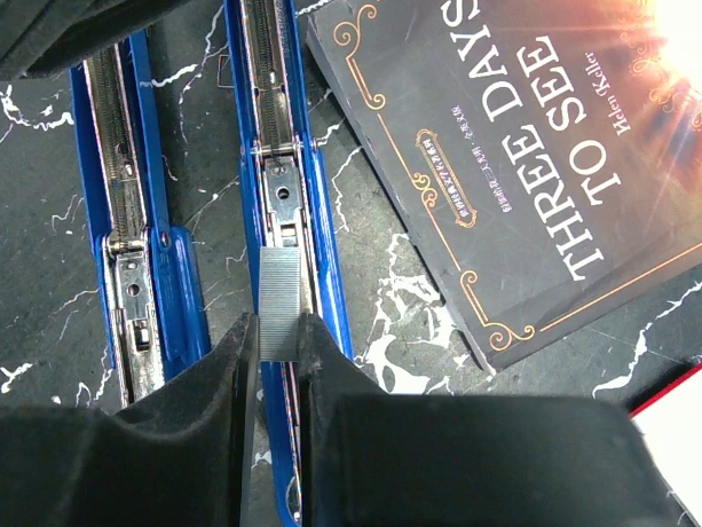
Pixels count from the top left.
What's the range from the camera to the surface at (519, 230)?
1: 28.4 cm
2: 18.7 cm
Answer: 2
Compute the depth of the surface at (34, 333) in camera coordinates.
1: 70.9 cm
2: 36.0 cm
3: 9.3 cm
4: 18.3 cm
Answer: 4
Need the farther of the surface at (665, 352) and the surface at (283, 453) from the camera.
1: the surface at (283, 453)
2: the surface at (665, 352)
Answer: 2
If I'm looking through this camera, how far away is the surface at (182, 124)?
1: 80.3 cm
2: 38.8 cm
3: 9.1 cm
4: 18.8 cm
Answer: 4
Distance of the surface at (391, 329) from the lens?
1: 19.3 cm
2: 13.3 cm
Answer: 1
